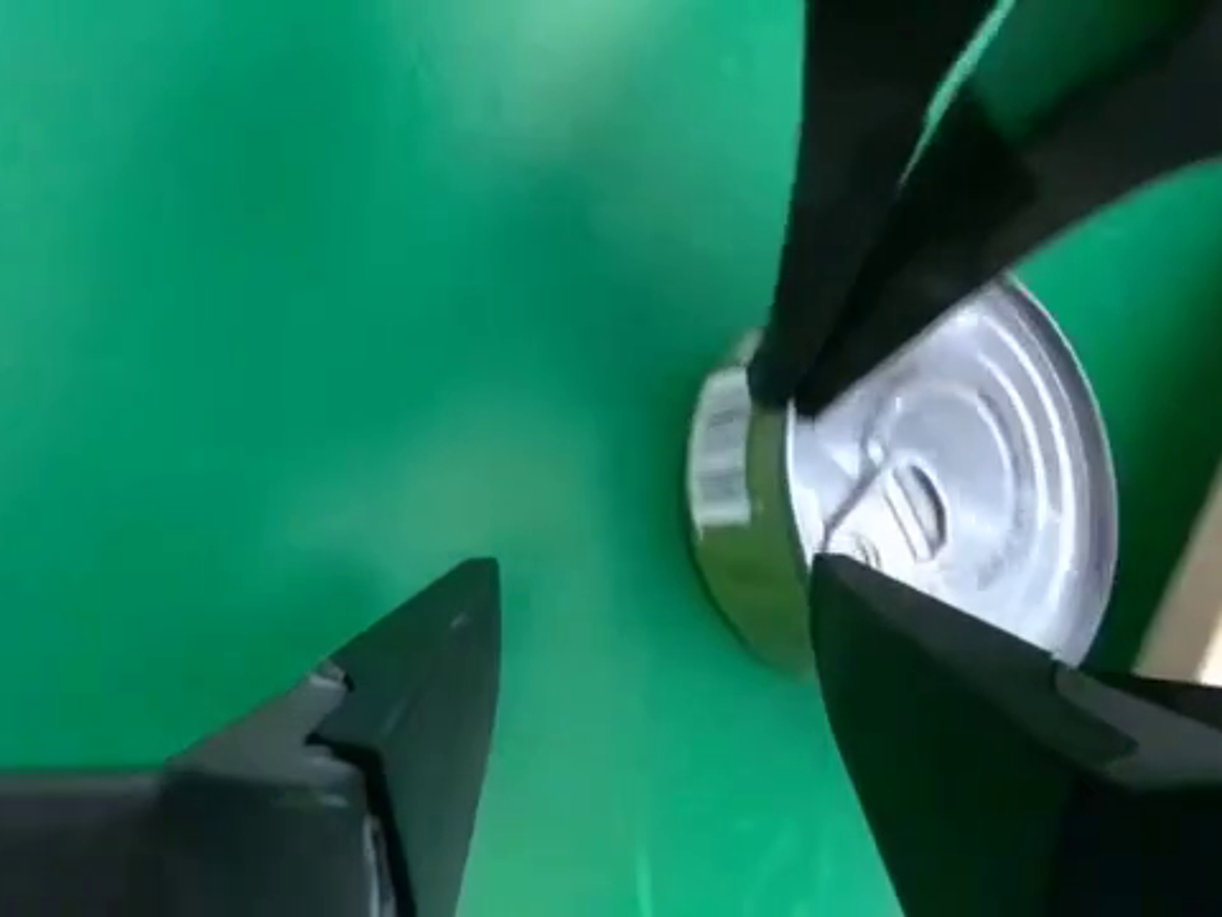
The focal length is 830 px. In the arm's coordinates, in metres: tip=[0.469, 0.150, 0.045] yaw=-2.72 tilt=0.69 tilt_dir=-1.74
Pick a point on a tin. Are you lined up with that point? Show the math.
Tin: pixel (940, 480)
Where the gripper would land if it went straight down: (535, 605)
Offset right in the picture ~ 0.071 m
Offset up in the picture ~ 0.024 m
Picture right, in the arm's axes = (cos(yaw), sin(yaw)) = (cos(-2.72), sin(-2.72)) = (-0.912, -0.409)
Picture up, in the arm's axes = (-sin(yaw), cos(yaw)) = (0.409, -0.912)
Move = offset right * picture right + offset up * picture up = 0.071 * (-0.912, -0.409) + 0.024 * (0.409, -0.912) = (-0.055, -0.051) m
Target = tip + move = (0.469, 0.150) + (-0.055, -0.051) = (0.414, 0.099) m
Length of the move = sqrt((-0.055)**2 + (-0.051)**2) = 0.075 m
Lined up (within 0.02 m)? 0.075 >= 0.02, so no
